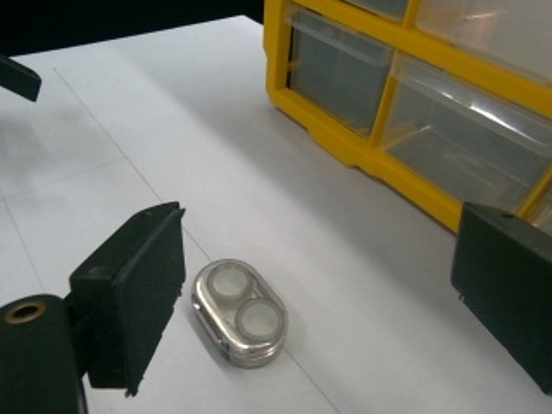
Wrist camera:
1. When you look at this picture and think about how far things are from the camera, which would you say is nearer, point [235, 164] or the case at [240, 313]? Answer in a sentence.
Of point [235, 164] and the case at [240, 313], the lower depth value goes to the case at [240, 313].
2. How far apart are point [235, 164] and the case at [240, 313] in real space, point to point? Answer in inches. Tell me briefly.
Straight-line distance, point [235, 164] to the case at [240, 313]: 6.0 inches.
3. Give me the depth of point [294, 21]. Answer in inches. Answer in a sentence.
The range from the camera to point [294, 21] is 12.5 inches.
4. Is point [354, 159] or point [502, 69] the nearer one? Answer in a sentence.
Point [354, 159] and point [502, 69] differ in depth, and the closer of them is point [502, 69].
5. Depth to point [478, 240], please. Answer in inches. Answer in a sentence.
Point [478, 240] appears at a camera distance of 3.5 inches.
